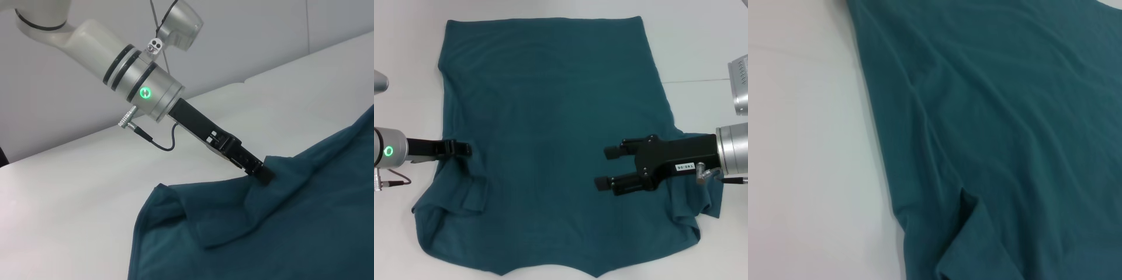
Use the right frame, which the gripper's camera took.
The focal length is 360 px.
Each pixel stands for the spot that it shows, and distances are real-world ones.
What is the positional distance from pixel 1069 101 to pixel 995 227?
19.8 centimetres

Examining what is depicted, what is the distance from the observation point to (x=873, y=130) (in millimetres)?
257

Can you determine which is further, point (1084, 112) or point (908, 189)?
point (1084, 112)

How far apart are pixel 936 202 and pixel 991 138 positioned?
0.290 feet

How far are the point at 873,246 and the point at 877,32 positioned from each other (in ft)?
0.637

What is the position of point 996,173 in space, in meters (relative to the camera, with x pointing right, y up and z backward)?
(0.051, -0.025, -0.277)

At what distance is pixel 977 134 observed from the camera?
0.966 feet

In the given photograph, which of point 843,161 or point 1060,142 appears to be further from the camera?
point 1060,142

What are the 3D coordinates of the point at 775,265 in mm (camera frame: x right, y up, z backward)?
(-79, -63, -183)

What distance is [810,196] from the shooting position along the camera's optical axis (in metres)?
0.210

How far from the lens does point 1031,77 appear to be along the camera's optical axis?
37.9cm

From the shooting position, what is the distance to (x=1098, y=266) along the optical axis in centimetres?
26.3

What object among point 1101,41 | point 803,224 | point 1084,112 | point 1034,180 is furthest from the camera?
point 1101,41

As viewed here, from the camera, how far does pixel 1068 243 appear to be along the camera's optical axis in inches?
10.41

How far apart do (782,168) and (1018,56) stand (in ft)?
0.918

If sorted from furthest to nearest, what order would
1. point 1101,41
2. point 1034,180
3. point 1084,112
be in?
point 1101,41
point 1084,112
point 1034,180

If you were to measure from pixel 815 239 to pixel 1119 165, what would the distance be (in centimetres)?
29.0

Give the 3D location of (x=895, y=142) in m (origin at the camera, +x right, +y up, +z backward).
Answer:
(-0.025, 0.000, -0.256)

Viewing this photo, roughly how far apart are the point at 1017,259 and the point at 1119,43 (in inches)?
16.71

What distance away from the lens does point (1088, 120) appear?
374mm

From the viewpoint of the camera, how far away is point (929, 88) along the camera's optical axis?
30.5 centimetres

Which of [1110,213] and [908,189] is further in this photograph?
[1110,213]

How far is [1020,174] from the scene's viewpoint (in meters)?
0.287
